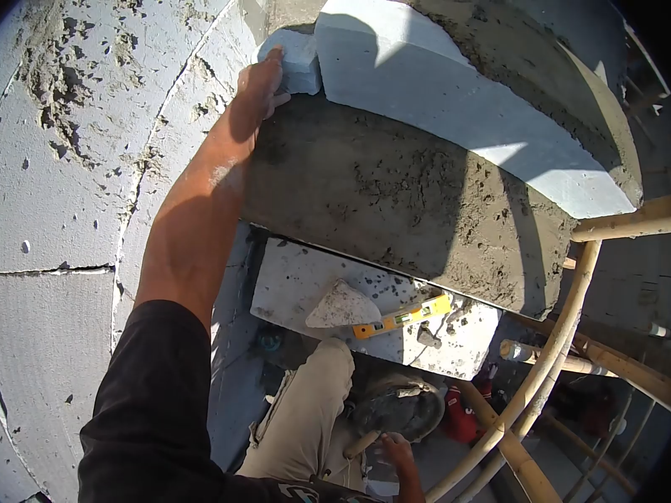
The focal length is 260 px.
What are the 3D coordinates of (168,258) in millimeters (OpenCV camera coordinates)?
(-136, 4, 180)

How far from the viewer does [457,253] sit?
0.409 metres

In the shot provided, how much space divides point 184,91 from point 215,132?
0.327ft

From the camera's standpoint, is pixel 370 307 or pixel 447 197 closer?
pixel 447 197

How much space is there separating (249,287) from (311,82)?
1.703ft

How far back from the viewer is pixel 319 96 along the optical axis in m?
0.419

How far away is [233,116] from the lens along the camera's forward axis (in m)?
0.249

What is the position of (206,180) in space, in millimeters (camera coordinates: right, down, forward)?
(-120, -69, 216)

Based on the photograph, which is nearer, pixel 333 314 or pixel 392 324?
pixel 333 314

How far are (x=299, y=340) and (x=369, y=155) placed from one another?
647 millimetres

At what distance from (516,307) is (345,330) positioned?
0.386 metres

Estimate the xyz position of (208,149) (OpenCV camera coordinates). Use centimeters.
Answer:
(-12.7, -10.6, 22.6)

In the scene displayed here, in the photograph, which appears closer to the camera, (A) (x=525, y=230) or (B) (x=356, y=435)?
(A) (x=525, y=230)

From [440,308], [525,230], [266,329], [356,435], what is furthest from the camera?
[266,329]

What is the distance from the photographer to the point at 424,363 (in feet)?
1.835

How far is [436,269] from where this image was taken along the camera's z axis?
0.411 metres

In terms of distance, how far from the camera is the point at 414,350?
22.16 inches

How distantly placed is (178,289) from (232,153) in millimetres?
153

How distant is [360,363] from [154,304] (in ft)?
2.576

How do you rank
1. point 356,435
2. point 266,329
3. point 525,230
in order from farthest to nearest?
point 266,329 → point 356,435 → point 525,230

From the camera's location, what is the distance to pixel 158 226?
0.184 m

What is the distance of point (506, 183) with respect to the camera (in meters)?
0.408

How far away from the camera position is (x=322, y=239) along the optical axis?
0.426 m
